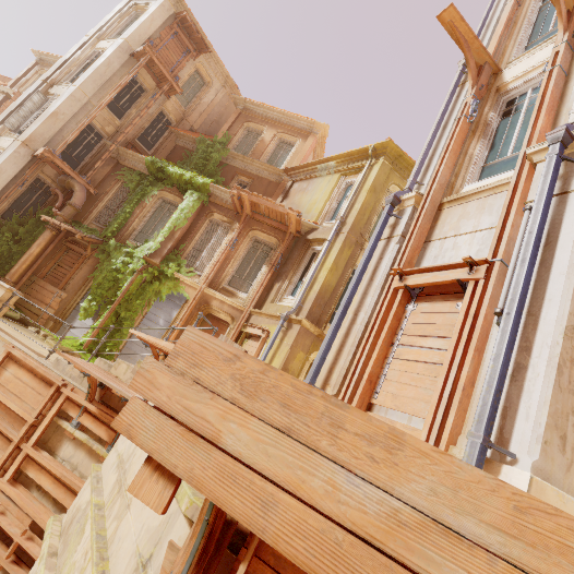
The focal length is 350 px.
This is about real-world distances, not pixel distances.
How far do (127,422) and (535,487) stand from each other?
3.24 m

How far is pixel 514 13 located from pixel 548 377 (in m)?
9.55

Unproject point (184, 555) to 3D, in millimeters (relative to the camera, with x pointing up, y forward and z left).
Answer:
(-1883, 2498, 724)

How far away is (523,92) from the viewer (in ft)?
23.9

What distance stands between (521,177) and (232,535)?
5.68 meters

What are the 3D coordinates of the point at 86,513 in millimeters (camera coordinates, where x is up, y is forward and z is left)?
(-3220, 4968, 2870)

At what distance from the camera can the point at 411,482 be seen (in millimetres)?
1384

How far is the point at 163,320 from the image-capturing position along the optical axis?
14308 millimetres

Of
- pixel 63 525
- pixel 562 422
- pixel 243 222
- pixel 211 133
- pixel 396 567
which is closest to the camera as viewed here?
pixel 396 567

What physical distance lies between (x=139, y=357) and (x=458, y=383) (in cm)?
1260

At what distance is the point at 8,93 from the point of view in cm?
2268

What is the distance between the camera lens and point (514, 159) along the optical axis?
641cm

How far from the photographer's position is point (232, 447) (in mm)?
1537

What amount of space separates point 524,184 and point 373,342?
302 centimetres

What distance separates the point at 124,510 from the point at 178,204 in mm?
14446

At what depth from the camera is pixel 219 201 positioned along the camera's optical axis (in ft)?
52.5

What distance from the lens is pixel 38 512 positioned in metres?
6.56

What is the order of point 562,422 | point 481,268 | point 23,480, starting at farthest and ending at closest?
point 23,480 > point 481,268 > point 562,422

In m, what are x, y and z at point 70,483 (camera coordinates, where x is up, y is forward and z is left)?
(-3.77, 6.64, 4.18)

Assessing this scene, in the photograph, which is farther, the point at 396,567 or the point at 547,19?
the point at 547,19

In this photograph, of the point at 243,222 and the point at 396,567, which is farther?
the point at 243,222

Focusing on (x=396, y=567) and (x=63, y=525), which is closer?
(x=396, y=567)

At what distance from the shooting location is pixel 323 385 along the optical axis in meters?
5.76
